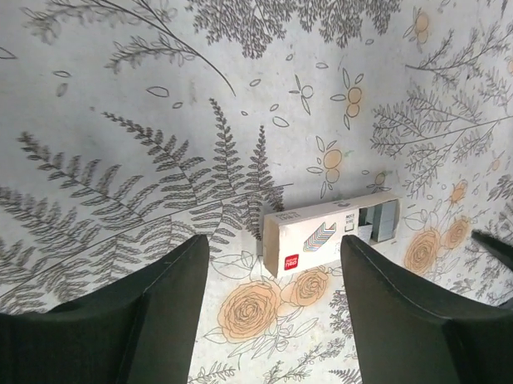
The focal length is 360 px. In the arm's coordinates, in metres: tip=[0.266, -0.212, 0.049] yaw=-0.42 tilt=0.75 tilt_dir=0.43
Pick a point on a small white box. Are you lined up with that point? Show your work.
Small white box: pixel (305, 230)
Going straight down, the gripper lands at: (237, 208)
Gap right in the image ≈ 0.029 m
Gap up in the image ≈ -0.012 m
Image right, in the arm's axes = (cos(yaw), sin(yaw)) = (cos(-0.42), sin(-0.42)) = (0.913, -0.408)
Image up, in the arm's axes = (-sin(yaw), cos(yaw)) = (0.408, 0.913)
Move = gap right · image right + gap up · image up = 0.029 · (0.913, -0.408) + (-0.012) · (0.408, 0.913) = (0.022, -0.023) m
Target = tip + move = (0.266, -0.212) + (0.022, -0.023) = (0.288, -0.235) m
Distance to move = √(0.022² + (-0.023)²) = 0.032 m
Lined up (within 0.02 m)? 0.032 ≥ 0.02, so no
